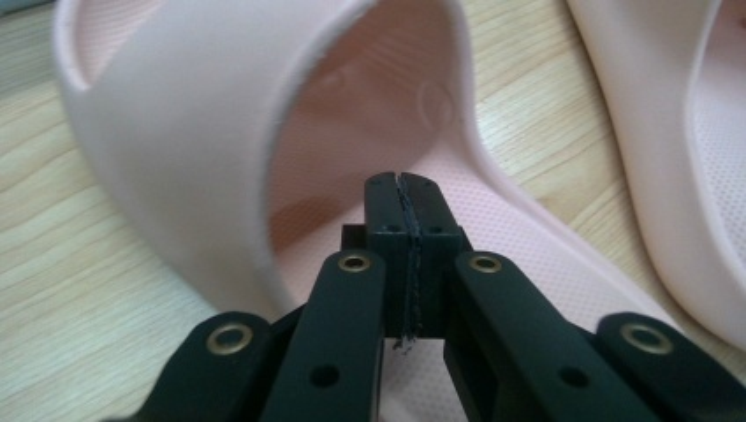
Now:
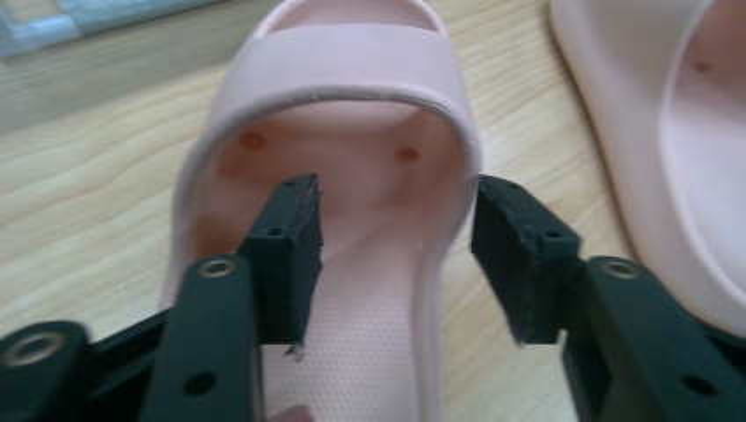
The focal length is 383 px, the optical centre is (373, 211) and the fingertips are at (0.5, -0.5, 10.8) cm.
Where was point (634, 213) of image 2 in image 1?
[648, 209]
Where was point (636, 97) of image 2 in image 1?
[659, 62]
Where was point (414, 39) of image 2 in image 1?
out of view
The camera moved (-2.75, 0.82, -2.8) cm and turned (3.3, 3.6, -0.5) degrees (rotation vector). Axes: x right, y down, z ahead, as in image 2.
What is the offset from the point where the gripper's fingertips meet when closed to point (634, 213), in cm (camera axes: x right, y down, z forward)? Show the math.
In image 1: (648, 209)
Lens distortion: small
With the camera's turn undone = (648, 209) rotated by (-3.3, -3.6, 0.5) degrees = (613, 233)
Disparity in x = 613 − 634 = -21 px
Pixels from centre = 613 − 373 = 240 px
Depth = (focal length × move right − pixels from centre × move ahead) ÷ disparity = (383 × (-2.75) − 240 × (-2.8)) ÷ (-21) = (-1053.25 − (-672)) ÷ (-21) = -381.25 ÷ (-21) = 18.2 cm
Right of the camera = (x − centre x) × depth ÷ focal length = (634 − 373) × 18.2 ÷ 383 = 12.4 cm
Down from the camera = (y − centre y) × depth ÷ focal length = (213 − 211) × 18.2 ÷ 383 = 0.1 cm
Offset = (right, down, depth) − fingertips = (12.4, 0.1, 18.2) − (0.5, -0.5, 10.8) = (11.9, 0.6, 7.4) cm
Between the fingers? no
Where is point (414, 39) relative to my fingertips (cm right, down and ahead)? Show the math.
In image 1: out of view, so can't triangulate
Depth by eye ≈ 10.1 cm
Right of the camera = (x − centre x) × depth ÷ focal length = (414 − 373) × 10.1 ÷ 383 = 1.1 cm
Down from the camera = (y − centre y) × depth ÷ focal length = (39 − 211) × 10.1 ÷ 383 = -4.5 cm
Offset = (right, down, depth) − fingertips = (1.1, -4.5, 10.1) − (0.5, -0.5, 10.8) = (0.6, -4.0, -0.7) cm
Between the fingers? no
